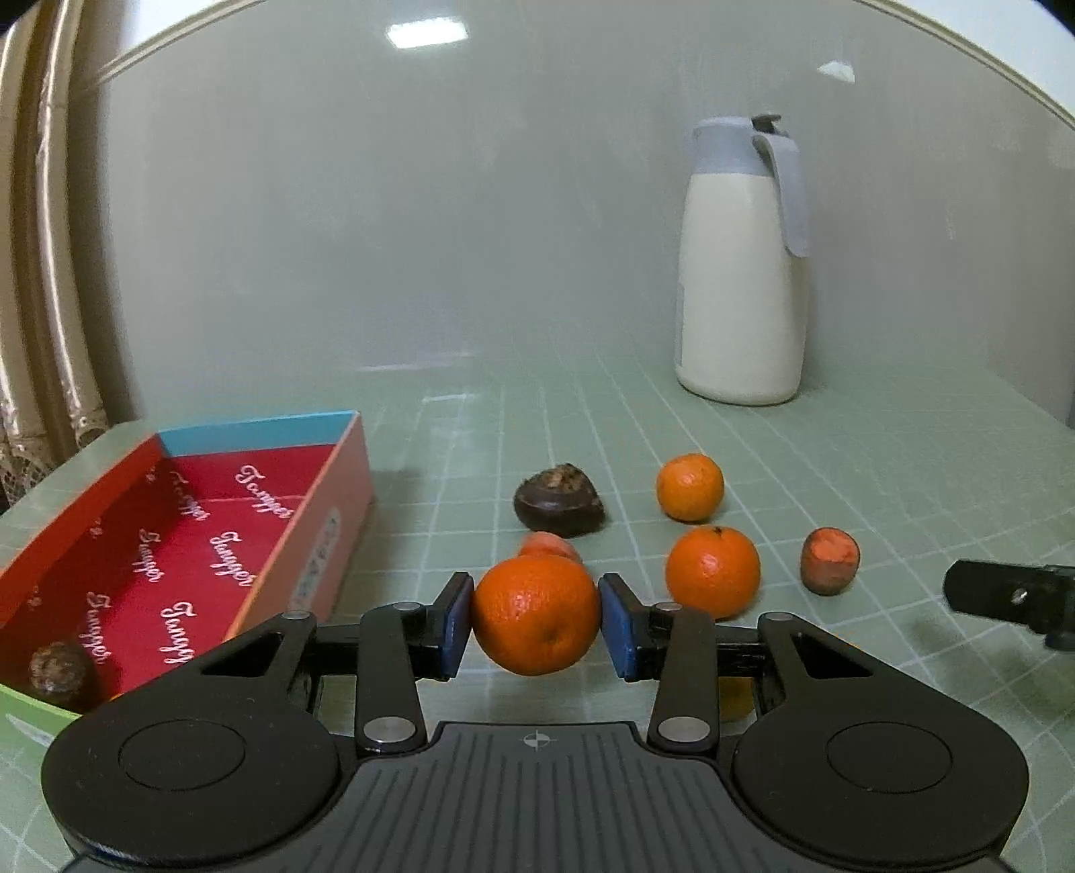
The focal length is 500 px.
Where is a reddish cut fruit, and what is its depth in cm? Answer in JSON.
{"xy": [830, 561], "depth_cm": 19.3}
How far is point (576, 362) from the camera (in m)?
0.54
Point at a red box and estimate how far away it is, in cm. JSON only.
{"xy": [140, 571], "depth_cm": 23.0}
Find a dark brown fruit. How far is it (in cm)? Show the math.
Pixel: (557, 501)
Endpoints: (523, 524), (595, 488)
Size in pixels = sqrt((595 - 523)^2 + (524 - 488)^2) = 80 px
Physical size ≈ 4.3 cm
Distance = focal length * physical size / size in pixels = 500 * 4.3 / 80 = 26.9 cm
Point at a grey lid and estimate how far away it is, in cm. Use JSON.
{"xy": [725, 148], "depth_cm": 33.9}
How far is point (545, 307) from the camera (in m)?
0.51
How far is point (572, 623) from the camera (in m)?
0.12
